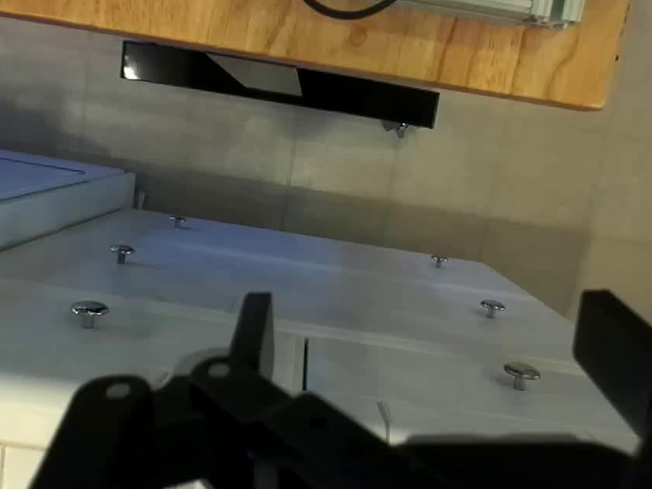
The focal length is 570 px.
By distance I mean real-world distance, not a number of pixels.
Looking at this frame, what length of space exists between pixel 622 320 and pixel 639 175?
4.248 ft

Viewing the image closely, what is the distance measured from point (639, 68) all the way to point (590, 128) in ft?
0.507

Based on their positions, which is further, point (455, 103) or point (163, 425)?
point (455, 103)

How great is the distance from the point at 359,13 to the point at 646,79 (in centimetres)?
106.1

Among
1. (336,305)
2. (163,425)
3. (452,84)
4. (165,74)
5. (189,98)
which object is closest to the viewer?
(163,425)

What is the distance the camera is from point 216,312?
22.29 inches

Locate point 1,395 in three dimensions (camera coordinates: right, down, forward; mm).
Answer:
(-204, 95, 355)

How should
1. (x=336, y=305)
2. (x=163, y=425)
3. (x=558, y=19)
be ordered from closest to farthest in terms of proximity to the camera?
(x=163, y=425), (x=558, y=19), (x=336, y=305)

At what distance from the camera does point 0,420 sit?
1.171 ft

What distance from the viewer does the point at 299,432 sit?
0.090 metres

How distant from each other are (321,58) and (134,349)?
0.886ft

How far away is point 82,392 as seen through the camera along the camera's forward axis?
0.355ft

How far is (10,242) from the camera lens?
2.332 feet

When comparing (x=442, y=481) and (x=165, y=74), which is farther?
(x=165, y=74)

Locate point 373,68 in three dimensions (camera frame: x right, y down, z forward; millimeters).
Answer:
(37, -140, 451)

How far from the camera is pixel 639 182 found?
126.6 centimetres

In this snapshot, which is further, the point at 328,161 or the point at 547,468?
the point at 328,161

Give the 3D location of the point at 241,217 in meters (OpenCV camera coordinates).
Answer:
(-0.188, -0.059, 1.262)

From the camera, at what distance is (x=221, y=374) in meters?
0.114

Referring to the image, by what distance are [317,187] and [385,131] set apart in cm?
19.0

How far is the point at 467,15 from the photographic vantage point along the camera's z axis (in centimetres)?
43.0

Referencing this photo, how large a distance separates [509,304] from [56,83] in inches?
39.68

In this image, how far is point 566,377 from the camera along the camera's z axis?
1.735ft
